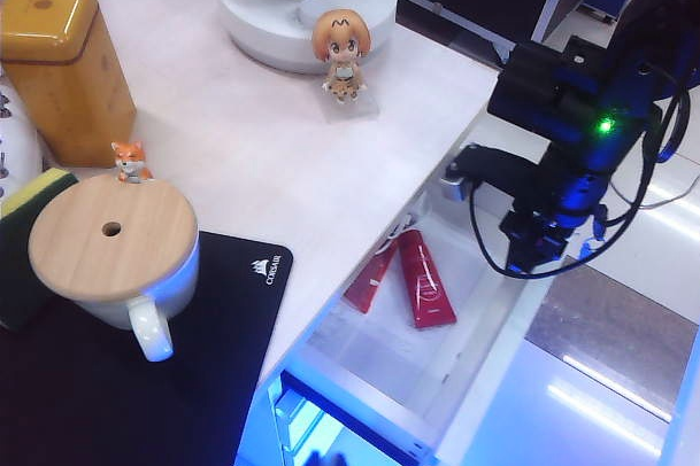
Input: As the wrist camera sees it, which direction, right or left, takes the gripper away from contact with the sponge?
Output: right
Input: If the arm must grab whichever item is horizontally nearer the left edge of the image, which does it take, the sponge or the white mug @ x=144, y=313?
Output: the sponge
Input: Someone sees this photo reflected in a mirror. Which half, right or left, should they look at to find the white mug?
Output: right
